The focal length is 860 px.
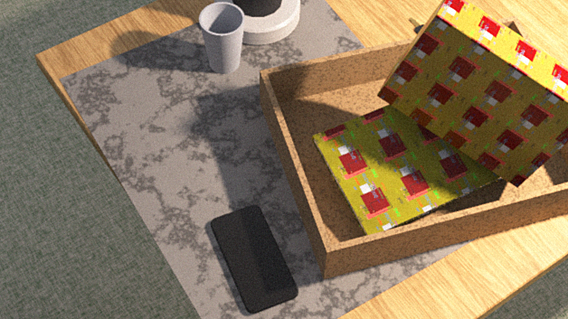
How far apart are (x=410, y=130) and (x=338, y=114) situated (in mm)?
122

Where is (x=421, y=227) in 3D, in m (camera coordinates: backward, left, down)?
(-1.070, -0.173, 0.085)

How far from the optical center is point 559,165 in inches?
47.77

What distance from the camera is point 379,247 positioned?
3.544ft

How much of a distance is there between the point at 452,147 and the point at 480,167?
4.7cm

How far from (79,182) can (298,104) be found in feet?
2.770

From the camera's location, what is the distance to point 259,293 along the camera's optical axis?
108.9cm

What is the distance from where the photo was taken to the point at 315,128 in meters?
1.242

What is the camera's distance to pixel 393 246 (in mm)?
1091

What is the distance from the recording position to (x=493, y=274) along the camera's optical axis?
3.673 ft

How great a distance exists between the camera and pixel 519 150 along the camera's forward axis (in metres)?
1.108

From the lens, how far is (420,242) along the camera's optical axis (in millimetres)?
1106

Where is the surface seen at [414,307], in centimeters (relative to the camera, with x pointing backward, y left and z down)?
(-109.1, -16.7, 19.0)

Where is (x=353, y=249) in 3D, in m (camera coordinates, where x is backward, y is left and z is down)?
(-1.064, -0.086, 0.112)

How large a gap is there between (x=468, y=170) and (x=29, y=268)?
1.048 m

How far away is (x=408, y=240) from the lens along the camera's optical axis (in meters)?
1.091
